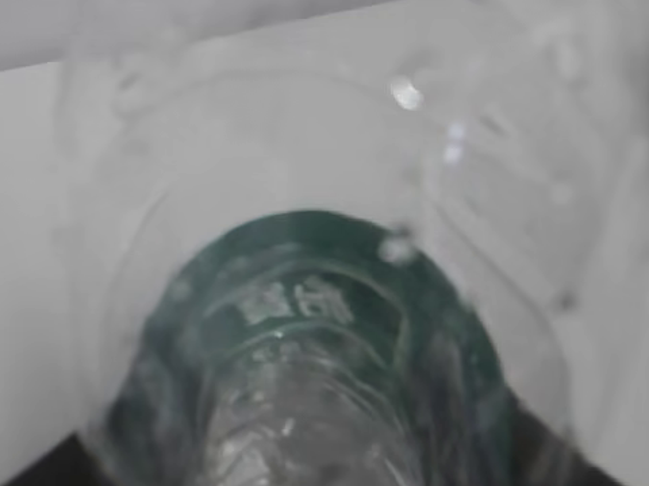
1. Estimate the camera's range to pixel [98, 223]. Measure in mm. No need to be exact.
222
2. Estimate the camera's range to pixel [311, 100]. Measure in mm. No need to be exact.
295
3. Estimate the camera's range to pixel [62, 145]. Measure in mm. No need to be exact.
250
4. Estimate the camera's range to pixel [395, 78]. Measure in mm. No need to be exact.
315
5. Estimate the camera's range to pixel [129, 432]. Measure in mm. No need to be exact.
85
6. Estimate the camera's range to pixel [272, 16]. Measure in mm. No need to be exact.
345
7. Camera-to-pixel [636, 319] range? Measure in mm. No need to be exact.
214
